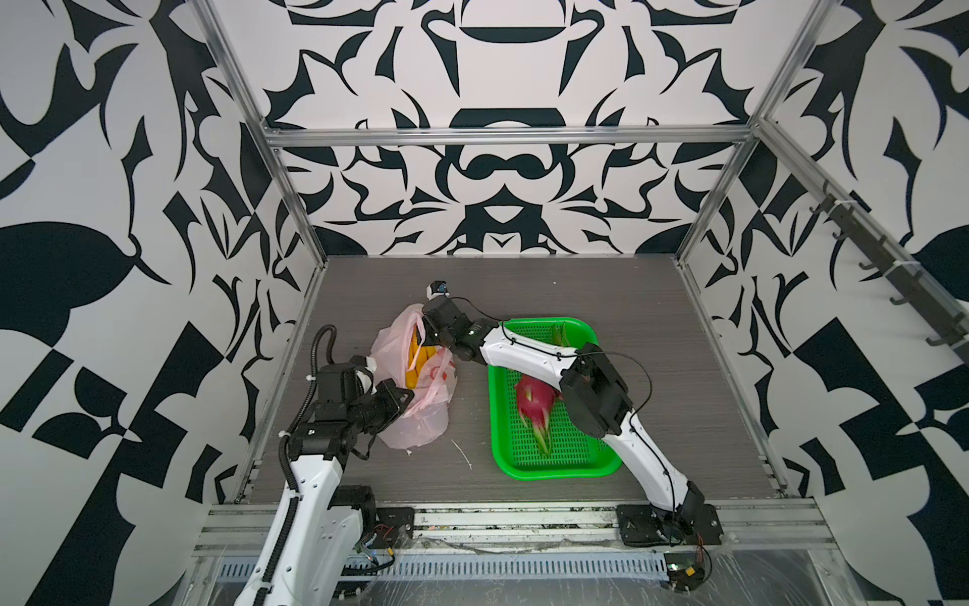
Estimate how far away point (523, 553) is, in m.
0.727
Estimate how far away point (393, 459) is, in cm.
85.5
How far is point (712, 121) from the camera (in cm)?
95.3
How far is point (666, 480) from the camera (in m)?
0.639
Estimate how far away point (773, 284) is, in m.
0.890
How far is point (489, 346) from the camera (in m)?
0.691
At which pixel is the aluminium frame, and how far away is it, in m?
(798, 529), 0.762 m
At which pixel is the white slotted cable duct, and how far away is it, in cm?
(453, 566), 71.7 cm
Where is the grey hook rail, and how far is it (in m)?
(920, 293), 0.561 m
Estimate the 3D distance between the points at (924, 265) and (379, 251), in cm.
124.9
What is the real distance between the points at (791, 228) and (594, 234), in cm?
51.2
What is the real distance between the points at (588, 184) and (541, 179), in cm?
13.9
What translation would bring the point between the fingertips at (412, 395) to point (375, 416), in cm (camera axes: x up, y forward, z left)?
-0.6, -12.5, 4.2
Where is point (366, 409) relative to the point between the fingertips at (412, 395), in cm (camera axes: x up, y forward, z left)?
1.0, -13.6, 5.5
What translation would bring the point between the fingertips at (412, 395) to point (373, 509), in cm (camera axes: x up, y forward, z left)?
-17.5, -12.1, 4.6
